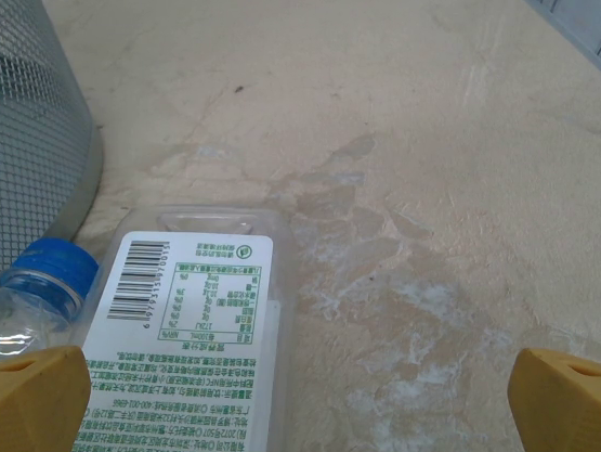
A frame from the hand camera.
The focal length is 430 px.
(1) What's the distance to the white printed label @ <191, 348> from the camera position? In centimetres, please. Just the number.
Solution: 12
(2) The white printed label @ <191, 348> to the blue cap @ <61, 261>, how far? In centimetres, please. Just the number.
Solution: 7
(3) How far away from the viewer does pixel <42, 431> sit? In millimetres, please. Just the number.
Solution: 80
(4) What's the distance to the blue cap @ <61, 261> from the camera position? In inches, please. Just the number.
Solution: 6
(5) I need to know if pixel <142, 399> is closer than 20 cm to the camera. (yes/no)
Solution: Yes.
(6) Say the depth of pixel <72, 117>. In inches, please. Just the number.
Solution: 8
